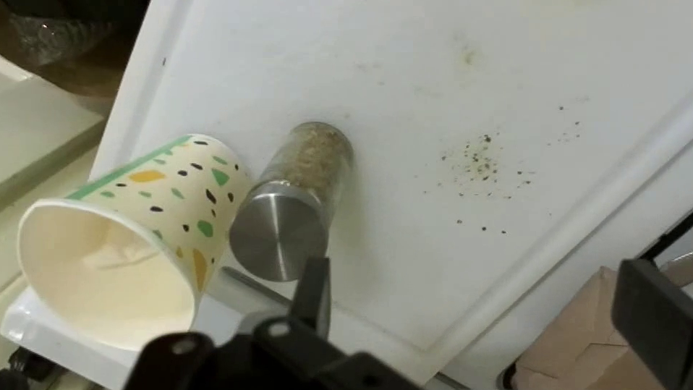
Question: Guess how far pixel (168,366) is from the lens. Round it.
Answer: 10 cm

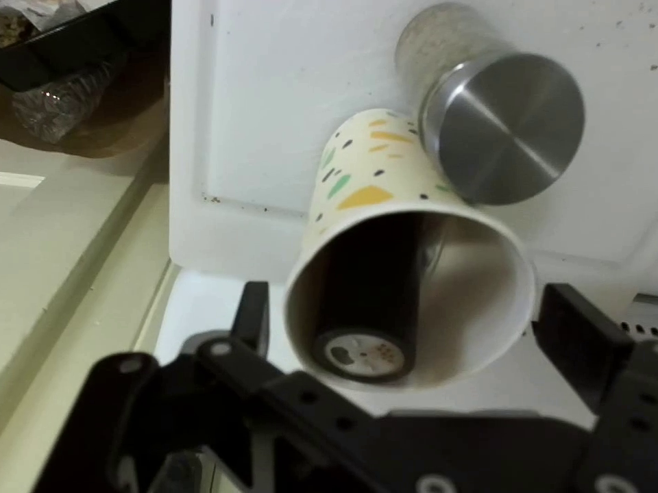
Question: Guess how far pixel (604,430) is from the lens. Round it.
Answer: 8 cm

